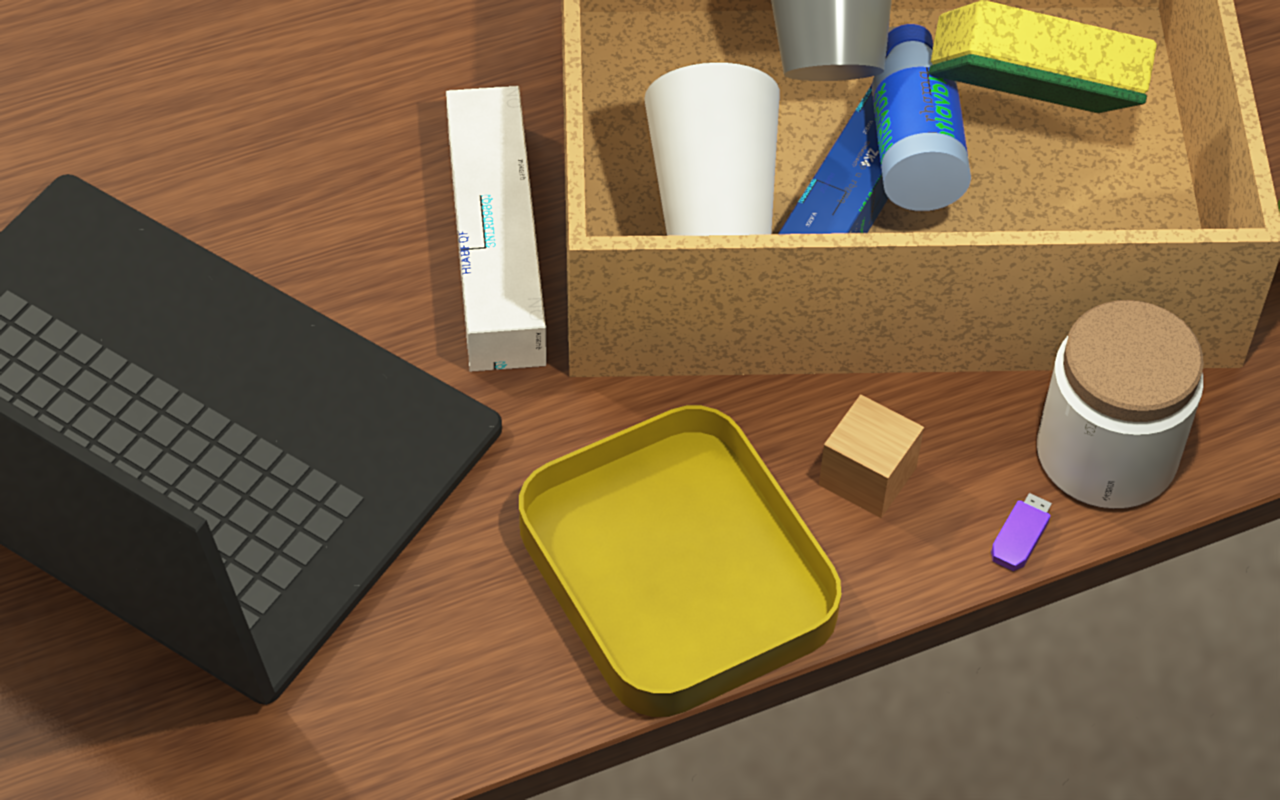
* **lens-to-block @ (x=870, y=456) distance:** 1.53 m
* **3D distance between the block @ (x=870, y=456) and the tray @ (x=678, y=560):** 0.12 m
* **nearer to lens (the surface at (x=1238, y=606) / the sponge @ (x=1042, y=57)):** the sponge @ (x=1042, y=57)
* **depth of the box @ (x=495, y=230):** 1.62 m
